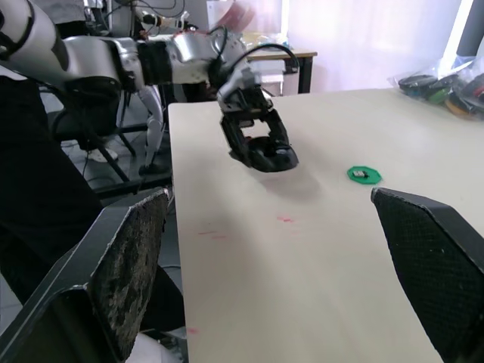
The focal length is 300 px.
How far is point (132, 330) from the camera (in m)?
0.071
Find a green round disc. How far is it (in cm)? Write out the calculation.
Pixel: (360, 174)
Opposite edges: (348, 175), (380, 175)
Apparent span = 380 - 348 = 32 px
Actual span: about 4.8 cm
Depth = focal length * actual span / apparent span = 300 * 4.8 / 32 = 45.0 cm
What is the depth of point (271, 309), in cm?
25.2
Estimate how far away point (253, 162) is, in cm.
42.2
